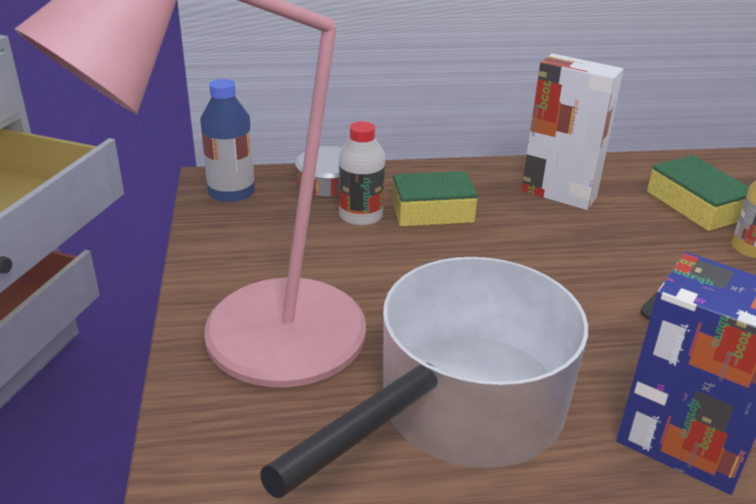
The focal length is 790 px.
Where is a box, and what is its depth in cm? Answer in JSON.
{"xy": [570, 129], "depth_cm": 95.5}
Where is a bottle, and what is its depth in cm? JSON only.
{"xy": [227, 144], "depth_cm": 94.6}
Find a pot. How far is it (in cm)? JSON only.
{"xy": [469, 341], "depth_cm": 77.1}
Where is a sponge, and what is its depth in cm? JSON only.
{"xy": [698, 191], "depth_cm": 96.0}
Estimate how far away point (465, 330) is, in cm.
77.3
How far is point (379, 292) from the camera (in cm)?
84.0
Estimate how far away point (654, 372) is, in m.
0.617
